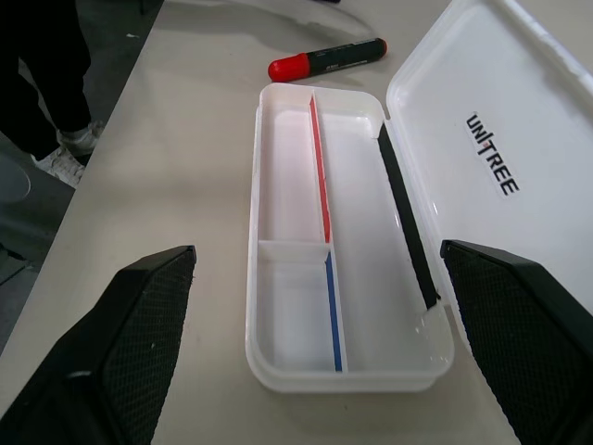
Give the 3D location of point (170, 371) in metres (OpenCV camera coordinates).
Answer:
(-0.027, 0.033, 0.079)

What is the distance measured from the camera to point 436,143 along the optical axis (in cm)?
20.5

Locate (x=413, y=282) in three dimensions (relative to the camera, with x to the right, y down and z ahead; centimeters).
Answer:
(6.2, 3.1, 18.5)

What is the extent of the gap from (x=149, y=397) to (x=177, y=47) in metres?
0.340

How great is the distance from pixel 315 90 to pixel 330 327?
0.167 m

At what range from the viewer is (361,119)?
26.8cm

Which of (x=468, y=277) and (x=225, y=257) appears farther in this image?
(x=225, y=257)

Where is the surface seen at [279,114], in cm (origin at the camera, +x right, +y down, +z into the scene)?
(-1.0, -8.0, 27.0)

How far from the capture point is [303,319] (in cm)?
17.0

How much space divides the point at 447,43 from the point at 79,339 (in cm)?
24.1

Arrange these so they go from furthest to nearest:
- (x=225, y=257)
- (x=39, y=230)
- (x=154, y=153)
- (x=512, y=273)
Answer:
(x=39, y=230) > (x=154, y=153) > (x=225, y=257) > (x=512, y=273)

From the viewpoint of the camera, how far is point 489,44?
0.183m

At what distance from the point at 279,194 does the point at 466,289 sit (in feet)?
0.478

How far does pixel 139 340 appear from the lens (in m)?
0.065

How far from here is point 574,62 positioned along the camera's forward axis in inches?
5.33

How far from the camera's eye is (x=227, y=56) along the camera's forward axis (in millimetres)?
334

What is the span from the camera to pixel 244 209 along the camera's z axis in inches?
8.53

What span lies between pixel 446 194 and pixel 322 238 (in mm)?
68

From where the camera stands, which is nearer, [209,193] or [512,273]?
[512,273]

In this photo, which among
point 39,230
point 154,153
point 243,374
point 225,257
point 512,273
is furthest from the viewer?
point 39,230

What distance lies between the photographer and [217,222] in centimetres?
21.1

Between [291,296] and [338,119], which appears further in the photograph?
[338,119]

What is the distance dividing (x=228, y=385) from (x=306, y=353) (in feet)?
0.116
